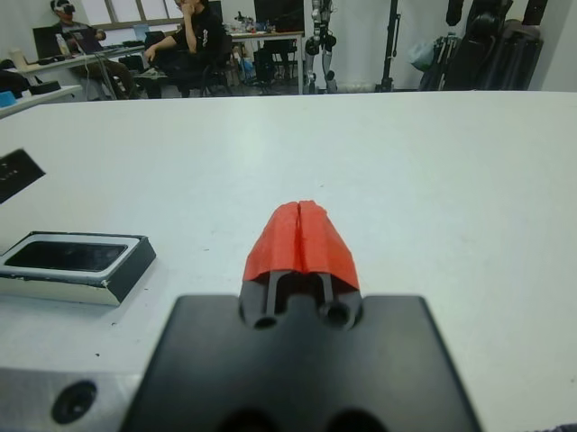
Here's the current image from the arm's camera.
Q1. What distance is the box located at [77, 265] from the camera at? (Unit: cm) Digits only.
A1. 17.6

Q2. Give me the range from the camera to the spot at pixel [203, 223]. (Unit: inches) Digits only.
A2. 9.5

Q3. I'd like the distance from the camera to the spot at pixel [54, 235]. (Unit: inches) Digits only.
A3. 8.1

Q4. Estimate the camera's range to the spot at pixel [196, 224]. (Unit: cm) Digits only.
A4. 24.1

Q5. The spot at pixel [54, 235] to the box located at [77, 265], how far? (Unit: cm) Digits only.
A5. 5.6

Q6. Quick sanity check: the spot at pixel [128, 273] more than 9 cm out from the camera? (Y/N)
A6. Y

